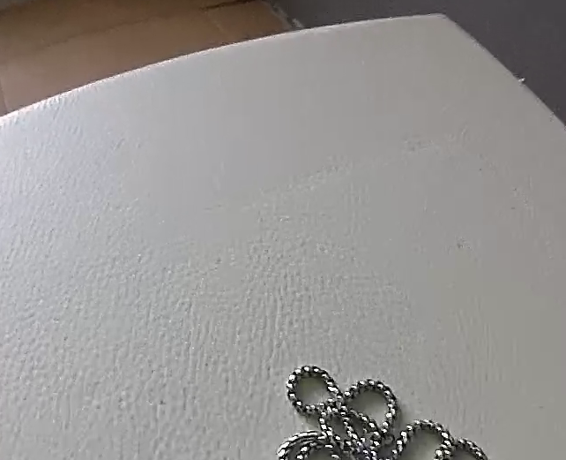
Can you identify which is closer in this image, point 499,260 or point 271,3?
point 499,260

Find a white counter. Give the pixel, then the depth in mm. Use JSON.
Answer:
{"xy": [100, 335], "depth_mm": 138}

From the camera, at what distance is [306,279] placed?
6.23 inches

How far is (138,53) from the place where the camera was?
950 mm

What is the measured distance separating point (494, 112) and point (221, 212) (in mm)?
132

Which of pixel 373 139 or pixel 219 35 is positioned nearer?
pixel 373 139

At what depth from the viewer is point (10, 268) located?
5.81 inches

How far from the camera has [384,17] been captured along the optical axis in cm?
81.8

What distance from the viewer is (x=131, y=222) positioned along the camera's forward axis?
0.163 meters

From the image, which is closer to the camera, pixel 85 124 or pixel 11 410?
pixel 11 410

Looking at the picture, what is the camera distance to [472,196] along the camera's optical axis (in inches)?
7.50

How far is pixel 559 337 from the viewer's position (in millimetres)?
160

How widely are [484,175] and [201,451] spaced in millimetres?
144

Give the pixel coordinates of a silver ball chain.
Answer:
[346, 441]

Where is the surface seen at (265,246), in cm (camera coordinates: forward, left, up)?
(16.3, 0.5, -0.5)

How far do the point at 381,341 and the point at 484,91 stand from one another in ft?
0.469

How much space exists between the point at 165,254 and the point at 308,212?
0.154 ft

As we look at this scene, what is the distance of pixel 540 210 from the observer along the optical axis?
193 millimetres

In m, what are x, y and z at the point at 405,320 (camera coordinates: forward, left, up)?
(0.155, -0.036, -0.026)
